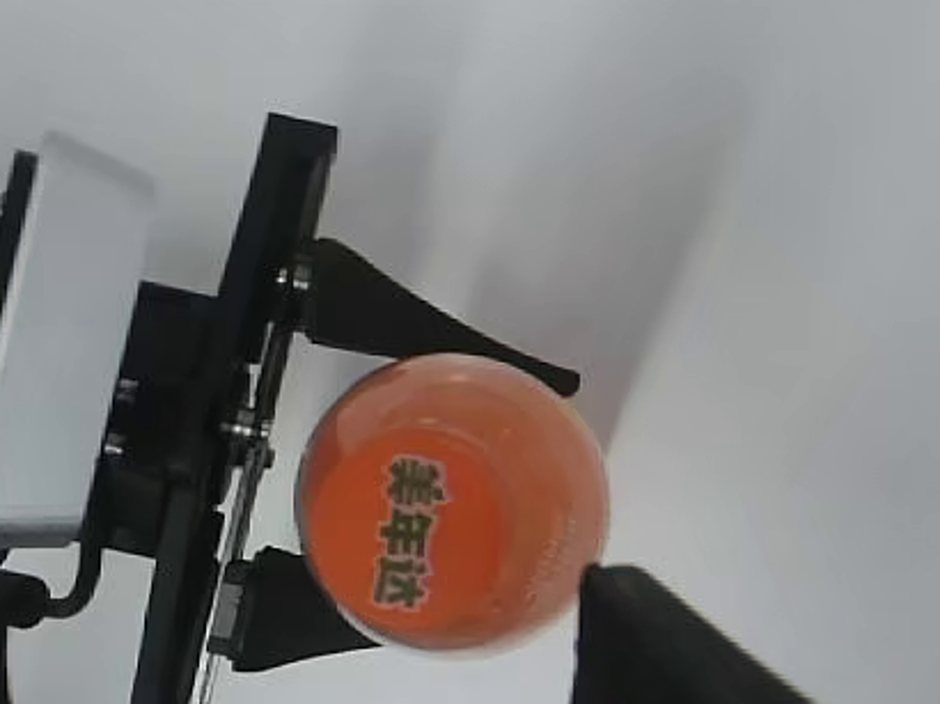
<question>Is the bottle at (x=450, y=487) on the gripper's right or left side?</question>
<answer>Right.</answer>
